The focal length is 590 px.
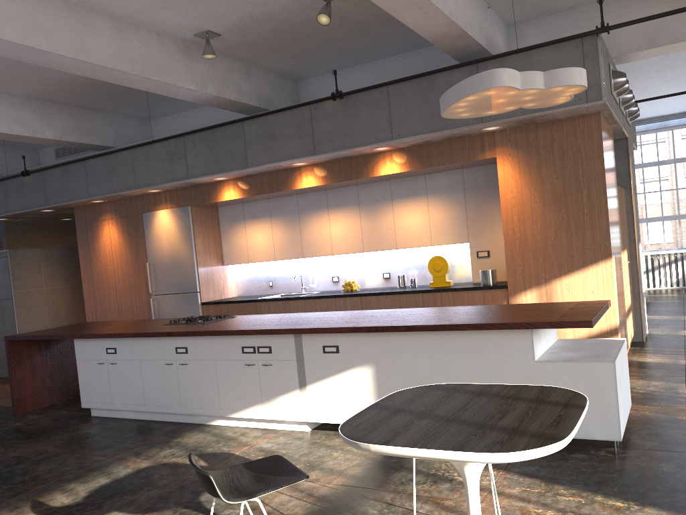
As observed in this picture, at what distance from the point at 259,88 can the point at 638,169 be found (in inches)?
406

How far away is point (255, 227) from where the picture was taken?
28.5 feet

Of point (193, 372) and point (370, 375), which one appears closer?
point (370, 375)

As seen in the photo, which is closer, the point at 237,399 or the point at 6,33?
the point at 6,33

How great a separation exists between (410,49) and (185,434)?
510cm

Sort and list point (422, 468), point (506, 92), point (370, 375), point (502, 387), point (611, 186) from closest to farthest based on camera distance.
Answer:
1. point (502, 387)
2. point (422, 468)
3. point (506, 92)
4. point (370, 375)
5. point (611, 186)

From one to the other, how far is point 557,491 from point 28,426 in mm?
5710

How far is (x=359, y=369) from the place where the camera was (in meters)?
4.97

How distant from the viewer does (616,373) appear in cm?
405

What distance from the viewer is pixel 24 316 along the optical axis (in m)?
9.99

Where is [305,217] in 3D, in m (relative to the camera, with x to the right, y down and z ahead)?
(-0.87, -0.74, 8.27)

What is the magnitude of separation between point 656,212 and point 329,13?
11321mm

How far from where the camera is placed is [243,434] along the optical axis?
5.42 meters

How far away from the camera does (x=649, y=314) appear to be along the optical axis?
10.2 m

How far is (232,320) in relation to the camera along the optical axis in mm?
6292

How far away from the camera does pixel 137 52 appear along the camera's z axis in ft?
18.9

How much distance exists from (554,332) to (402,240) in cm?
301

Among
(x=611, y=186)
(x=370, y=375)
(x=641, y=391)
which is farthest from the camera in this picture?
(x=611, y=186)

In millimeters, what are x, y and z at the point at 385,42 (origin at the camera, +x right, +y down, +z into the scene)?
(200, -2670, 6956)

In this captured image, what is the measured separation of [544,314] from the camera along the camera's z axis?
449cm

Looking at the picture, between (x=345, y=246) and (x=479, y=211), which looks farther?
(x=345, y=246)

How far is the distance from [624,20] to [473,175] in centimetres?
224

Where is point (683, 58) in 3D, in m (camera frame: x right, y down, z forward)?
(4.71, -3.17, 8.87)
